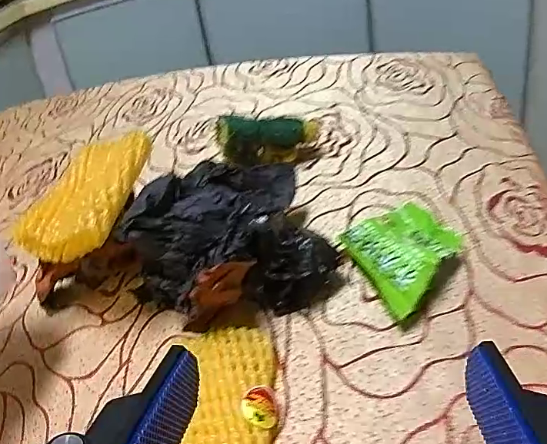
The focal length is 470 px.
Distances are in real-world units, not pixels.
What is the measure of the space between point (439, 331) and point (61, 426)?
189 millimetres

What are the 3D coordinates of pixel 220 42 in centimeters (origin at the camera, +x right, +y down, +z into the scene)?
(-12.5, -39.8, 100.0)

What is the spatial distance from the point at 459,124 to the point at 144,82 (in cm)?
36.6

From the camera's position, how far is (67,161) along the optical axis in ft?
1.371

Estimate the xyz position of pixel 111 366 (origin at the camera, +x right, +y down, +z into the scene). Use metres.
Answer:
(-0.085, 0.073, 0.226)

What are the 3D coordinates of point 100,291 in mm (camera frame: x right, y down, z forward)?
(-105, 41, 271)

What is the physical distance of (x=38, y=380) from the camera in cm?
22.4

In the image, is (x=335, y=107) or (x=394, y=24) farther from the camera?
(x=394, y=24)

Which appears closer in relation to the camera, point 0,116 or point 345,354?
point 345,354

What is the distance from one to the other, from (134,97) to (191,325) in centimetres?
36.6

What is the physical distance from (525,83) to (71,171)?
109.1 cm

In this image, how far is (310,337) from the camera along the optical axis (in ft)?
0.720

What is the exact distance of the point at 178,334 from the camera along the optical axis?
236 mm

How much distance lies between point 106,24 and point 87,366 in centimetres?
96.3

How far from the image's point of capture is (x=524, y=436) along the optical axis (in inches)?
2.85

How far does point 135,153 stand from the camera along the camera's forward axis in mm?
233

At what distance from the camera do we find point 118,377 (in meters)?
0.220

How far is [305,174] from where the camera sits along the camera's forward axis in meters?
0.326

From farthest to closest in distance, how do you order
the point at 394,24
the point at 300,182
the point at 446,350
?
1. the point at 394,24
2. the point at 300,182
3. the point at 446,350

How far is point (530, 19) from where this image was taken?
2.947ft

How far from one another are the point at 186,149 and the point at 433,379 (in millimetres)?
273

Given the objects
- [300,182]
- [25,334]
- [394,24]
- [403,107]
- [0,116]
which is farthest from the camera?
[394,24]

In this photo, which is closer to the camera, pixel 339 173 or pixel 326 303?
pixel 326 303
